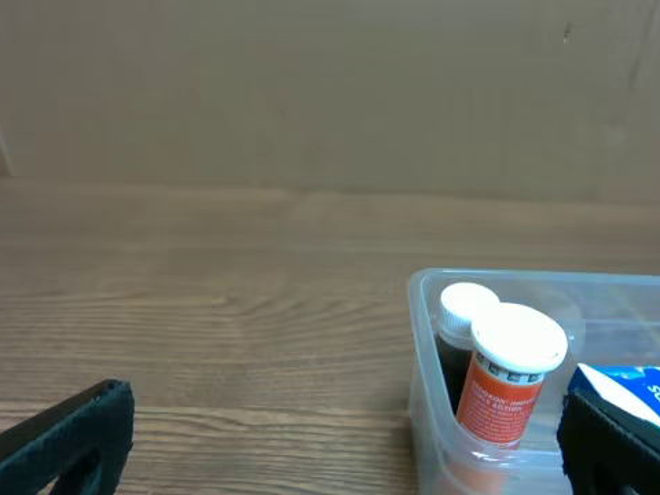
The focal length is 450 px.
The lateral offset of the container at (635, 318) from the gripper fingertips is 18.6cm right.
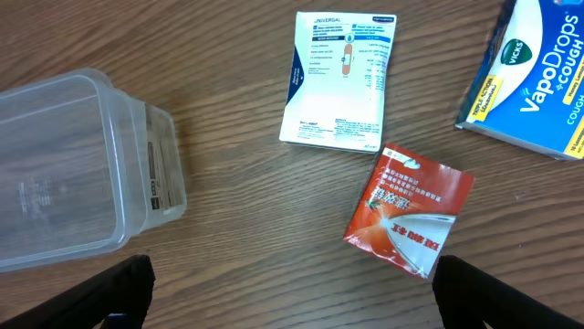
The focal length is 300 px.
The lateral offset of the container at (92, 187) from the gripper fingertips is 22.1cm left.
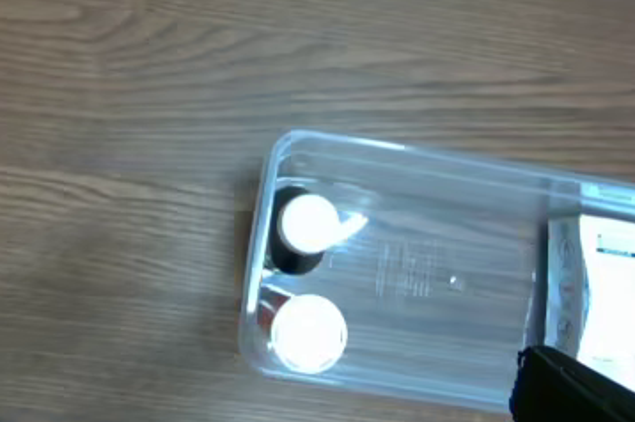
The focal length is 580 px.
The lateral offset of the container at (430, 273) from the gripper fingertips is 13.9cm right.
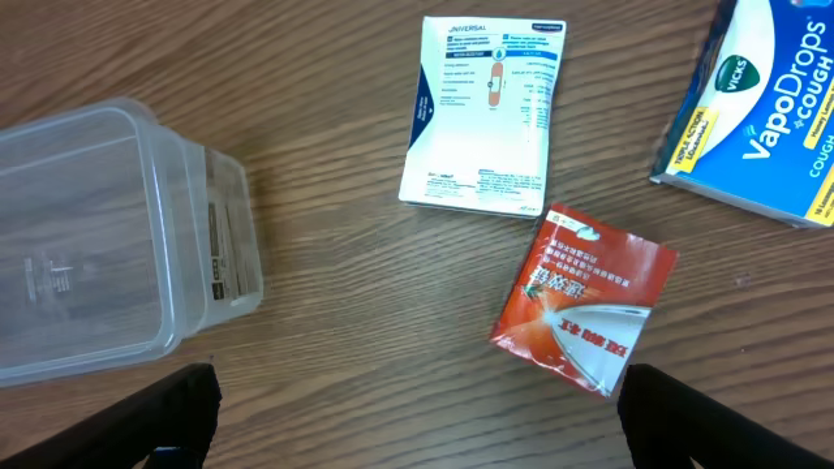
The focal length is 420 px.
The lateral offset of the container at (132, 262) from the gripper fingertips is 22.0cm left.
